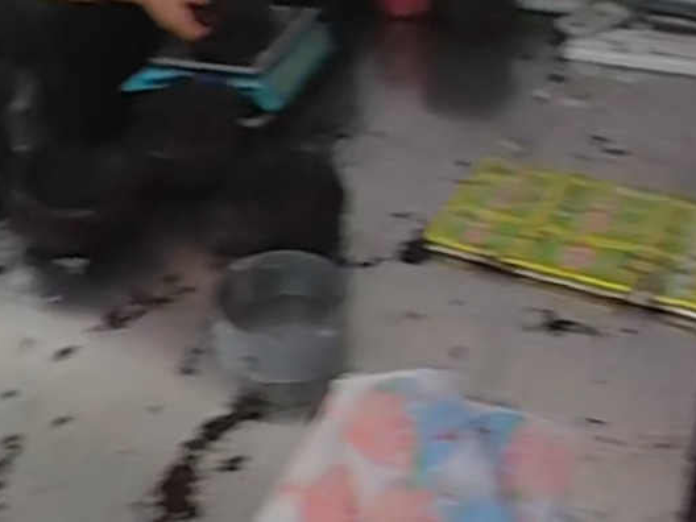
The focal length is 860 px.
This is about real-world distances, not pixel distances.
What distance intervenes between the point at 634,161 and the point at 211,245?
0.773m

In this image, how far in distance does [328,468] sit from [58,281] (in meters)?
0.672

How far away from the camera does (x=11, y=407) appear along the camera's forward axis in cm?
115.7

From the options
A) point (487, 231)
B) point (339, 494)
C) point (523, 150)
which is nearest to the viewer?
point (339, 494)

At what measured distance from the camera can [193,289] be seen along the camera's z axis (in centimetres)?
134.7

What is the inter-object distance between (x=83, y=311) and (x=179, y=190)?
263 mm

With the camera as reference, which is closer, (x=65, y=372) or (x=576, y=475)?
(x=576, y=475)

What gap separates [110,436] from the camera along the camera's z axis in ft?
3.662

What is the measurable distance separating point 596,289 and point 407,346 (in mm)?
282

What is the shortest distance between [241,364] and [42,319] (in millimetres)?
433

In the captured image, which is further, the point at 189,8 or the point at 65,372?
the point at 189,8

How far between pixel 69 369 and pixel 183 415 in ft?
0.664

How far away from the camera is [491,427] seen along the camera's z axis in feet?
3.479

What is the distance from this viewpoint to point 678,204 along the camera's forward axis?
1.365 meters

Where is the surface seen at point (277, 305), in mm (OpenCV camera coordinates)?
(-101, 63, 1234)

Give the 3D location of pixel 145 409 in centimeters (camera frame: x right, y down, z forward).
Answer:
(-27.2, 20.0, 114.9)

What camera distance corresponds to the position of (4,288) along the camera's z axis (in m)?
1.415

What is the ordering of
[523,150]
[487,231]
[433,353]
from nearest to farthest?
[433,353] → [487,231] → [523,150]

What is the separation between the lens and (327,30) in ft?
5.847

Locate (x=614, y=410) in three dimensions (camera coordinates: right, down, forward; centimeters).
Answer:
(33.3, 18.7, 109.1)

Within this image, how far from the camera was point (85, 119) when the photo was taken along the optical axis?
69.98 inches

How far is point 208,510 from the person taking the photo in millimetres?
1009

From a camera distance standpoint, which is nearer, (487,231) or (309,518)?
(309,518)
